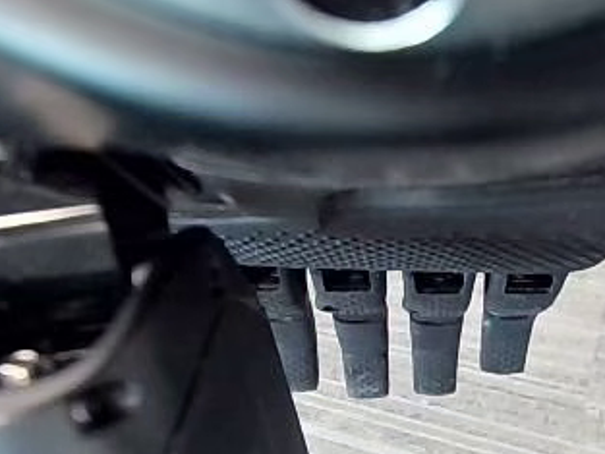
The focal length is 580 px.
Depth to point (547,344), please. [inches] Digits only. 22.8
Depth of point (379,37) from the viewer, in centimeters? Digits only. 5.2
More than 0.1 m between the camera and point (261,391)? no
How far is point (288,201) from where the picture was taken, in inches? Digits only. 2.7
